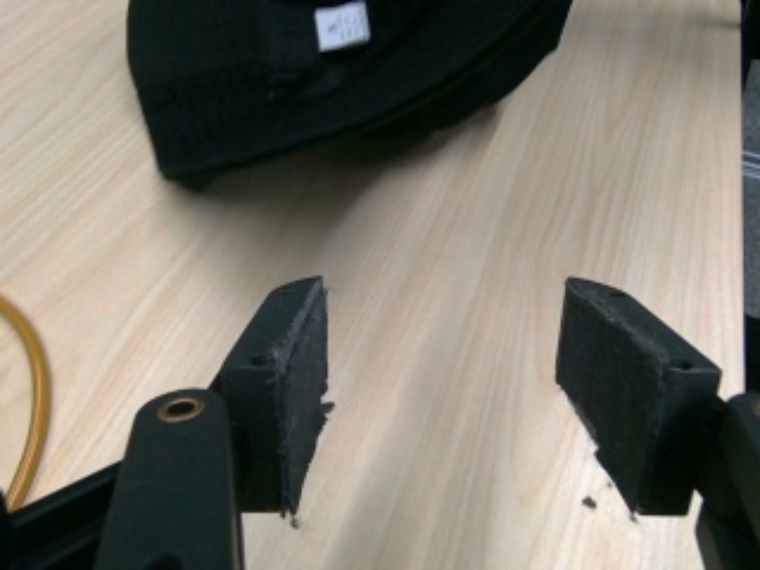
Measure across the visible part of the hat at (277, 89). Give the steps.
Physical size ≈ 19.0 cm
Edge pixels: (138, 89), (511, 89)
Size in the image = 511 − 138 = 373 px
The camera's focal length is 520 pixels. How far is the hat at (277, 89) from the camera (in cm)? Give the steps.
Depth = focal length × physical size / size in the image = 520 × 19.0 / 373 = 26.5 cm
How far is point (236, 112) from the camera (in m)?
0.243
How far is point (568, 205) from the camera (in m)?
0.244
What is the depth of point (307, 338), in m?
0.088
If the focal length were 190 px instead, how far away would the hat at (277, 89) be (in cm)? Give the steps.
Depth = focal length × physical size / size in the image = 190 × 19.0 / 373 = 9.7 cm
